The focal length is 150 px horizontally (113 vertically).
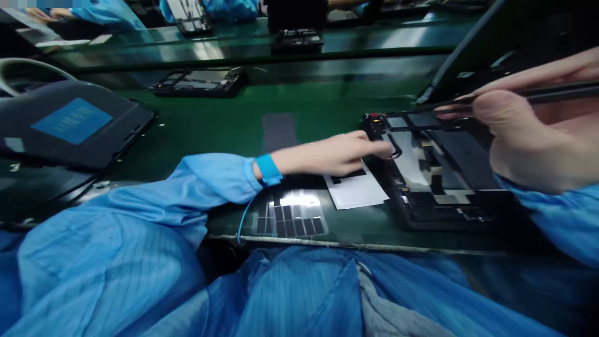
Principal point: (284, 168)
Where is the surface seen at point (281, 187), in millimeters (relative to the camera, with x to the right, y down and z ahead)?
(-4, 40, 231)

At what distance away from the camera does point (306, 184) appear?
230 millimetres

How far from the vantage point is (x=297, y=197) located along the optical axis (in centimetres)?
22.2

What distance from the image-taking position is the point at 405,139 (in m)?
0.241

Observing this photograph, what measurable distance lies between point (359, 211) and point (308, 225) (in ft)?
0.250

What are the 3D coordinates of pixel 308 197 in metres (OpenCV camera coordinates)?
(0.037, 0.058, 0.221)

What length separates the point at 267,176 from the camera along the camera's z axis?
0.167 metres

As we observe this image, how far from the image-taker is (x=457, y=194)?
18.3 centimetres

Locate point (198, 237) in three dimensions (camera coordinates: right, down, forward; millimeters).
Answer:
(-108, 115, 184)

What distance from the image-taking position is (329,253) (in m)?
0.189

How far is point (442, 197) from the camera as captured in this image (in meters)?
0.181

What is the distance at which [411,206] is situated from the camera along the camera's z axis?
0.178 metres

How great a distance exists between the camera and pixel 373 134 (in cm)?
24.6
